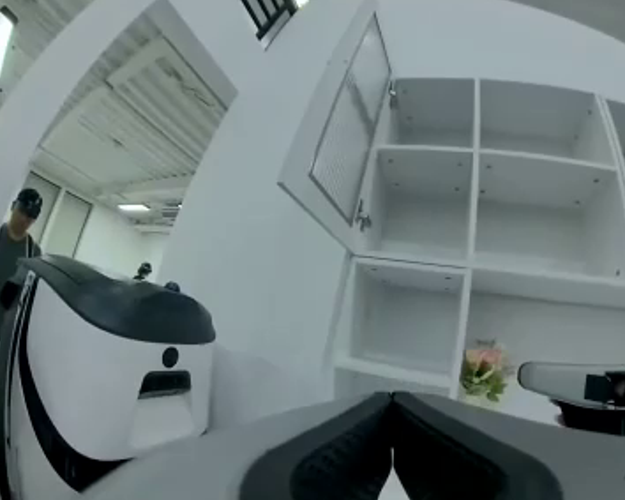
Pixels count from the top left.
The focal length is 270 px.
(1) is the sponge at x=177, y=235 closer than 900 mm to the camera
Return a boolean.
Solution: No sponge in view, so I can't say.
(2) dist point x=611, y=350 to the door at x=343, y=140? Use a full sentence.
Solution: The 3D distance between point x=611, y=350 and the door at x=343, y=140 comes to 942 mm.
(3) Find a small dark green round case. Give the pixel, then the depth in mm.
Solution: I don't see the small dark green round case anywhere in the frame.
